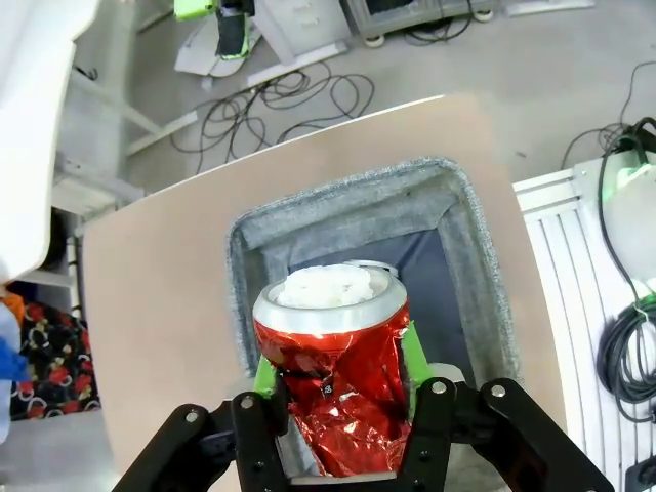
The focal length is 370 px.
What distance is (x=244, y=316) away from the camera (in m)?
0.323

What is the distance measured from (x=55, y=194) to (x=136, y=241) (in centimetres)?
142.6

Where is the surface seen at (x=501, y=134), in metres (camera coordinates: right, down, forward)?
(0.620, -0.422, 1.195)

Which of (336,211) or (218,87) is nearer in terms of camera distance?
(336,211)

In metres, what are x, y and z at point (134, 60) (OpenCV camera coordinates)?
(-1.217, -1.193, 1.883)

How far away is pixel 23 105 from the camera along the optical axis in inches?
27.28

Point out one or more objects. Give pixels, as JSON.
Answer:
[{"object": "basket", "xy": [467, 237]}]

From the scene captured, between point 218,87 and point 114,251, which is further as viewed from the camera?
point 218,87

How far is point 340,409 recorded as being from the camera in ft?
0.385

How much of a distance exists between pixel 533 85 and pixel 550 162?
33.4 cm

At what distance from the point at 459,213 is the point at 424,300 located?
0.091m

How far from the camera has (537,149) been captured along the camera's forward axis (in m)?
1.148

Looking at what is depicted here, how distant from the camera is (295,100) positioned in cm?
147.1

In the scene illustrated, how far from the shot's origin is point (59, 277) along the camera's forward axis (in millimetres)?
1487

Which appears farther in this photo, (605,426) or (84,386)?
(84,386)

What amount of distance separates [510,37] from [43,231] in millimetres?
1699

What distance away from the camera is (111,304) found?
46.7 cm

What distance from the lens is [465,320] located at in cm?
33.4
